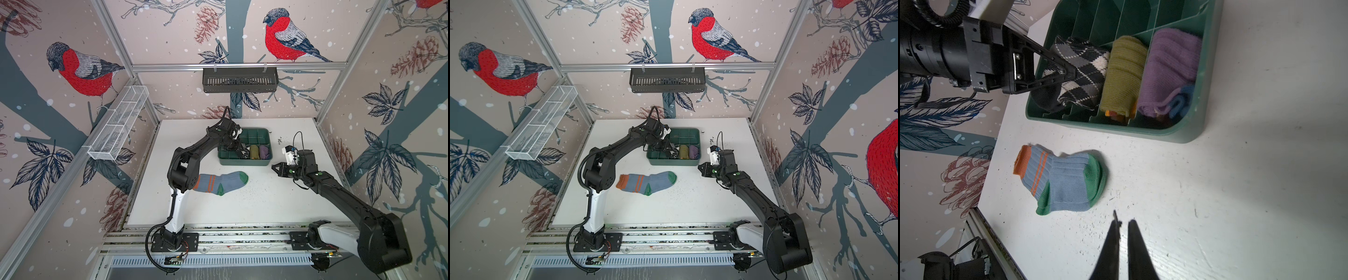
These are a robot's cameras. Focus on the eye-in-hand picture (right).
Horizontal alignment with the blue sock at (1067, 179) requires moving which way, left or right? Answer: left
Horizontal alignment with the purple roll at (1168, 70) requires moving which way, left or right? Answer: right
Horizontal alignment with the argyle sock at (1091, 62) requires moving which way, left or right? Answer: left
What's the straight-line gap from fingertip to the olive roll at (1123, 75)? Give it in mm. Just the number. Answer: 149
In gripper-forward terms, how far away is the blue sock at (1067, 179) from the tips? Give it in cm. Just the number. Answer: 17.5
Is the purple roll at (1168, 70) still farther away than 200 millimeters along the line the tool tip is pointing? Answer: no
